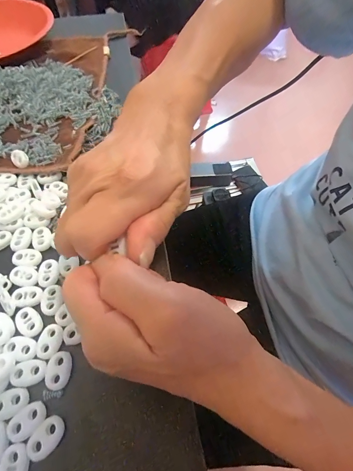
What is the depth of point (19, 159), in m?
0.266
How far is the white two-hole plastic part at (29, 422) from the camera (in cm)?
16.1
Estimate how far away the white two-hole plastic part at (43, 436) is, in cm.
15.7
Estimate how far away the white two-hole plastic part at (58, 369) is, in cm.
17.7
